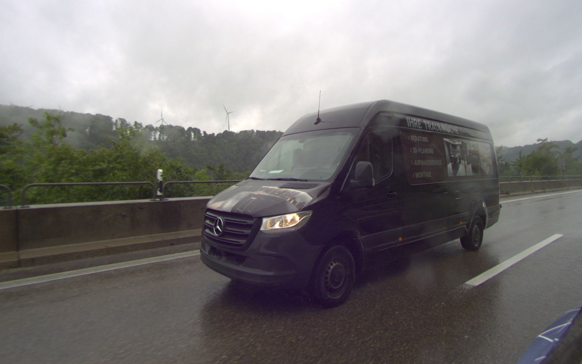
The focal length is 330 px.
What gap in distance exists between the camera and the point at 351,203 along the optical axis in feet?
12.9

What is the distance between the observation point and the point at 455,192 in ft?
19.2

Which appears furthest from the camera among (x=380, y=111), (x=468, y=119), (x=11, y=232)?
(x=468, y=119)

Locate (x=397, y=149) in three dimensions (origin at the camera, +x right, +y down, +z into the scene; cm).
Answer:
(155, -46, 486)

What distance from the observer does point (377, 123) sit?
4.49 metres

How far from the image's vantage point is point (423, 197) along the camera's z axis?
5.07 meters

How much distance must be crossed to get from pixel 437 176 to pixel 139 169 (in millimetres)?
11536

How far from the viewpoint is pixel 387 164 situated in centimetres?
482

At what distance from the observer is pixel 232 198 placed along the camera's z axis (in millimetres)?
4478

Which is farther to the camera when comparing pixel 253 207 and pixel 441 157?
pixel 441 157

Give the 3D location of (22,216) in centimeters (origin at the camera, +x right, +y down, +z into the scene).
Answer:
(-460, 58, 559)

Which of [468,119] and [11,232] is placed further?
[468,119]

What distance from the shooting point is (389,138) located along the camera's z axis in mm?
5066

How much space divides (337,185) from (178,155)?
13.5 meters

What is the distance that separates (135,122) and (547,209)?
1829cm

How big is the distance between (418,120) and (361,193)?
75.9 inches

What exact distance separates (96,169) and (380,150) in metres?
10.9

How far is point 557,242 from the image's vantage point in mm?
7359

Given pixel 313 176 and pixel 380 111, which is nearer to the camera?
pixel 313 176

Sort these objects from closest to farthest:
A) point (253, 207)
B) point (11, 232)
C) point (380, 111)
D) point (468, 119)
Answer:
point (253, 207)
point (380, 111)
point (11, 232)
point (468, 119)

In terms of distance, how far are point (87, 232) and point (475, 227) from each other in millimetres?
7515

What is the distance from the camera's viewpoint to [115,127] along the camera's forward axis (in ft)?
48.2

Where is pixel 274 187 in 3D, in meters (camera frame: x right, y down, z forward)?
(-0.22, 0.06, 4.23)
